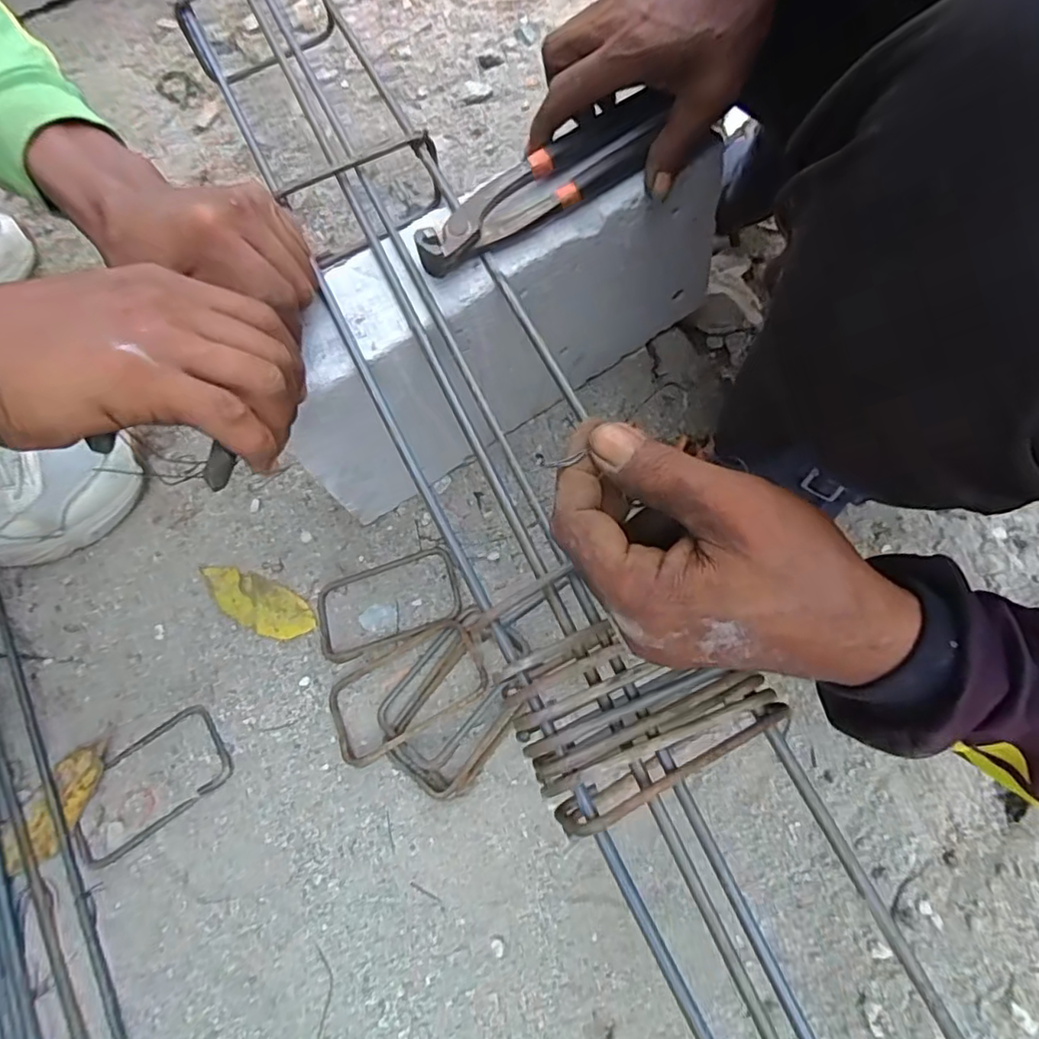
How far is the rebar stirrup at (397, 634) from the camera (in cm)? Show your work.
Edges: (318, 629), (458, 578)
True span ≈ 12.4 cm
Span in the image = √((458 - 318)² + (629 - 578)²) = 149 px
Focal length ≈ 610 px
Depth = focal length × true span / span in the image = 610 × 12.4 / 149 = 50.8 cm
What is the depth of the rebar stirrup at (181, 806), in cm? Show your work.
Edges: (75, 839), (220, 735)
True span ≈ 13.7 cm
Span in the image = √((220 - 75)² + (839 - 735)²) = 178 px
Depth = focal length × true span / span in the image = 610 × 13.7 / 178 = 46.9 cm
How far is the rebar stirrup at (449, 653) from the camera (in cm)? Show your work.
Edges: (334, 726), (481, 637)
True span ≈ 13.1 cm
Span in the image = √((481 - 334)² + (726 - 637)²) = 172 px
Depth = focal length × true span / span in the image = 610 × 13.1 / 172 = 46.5 cm
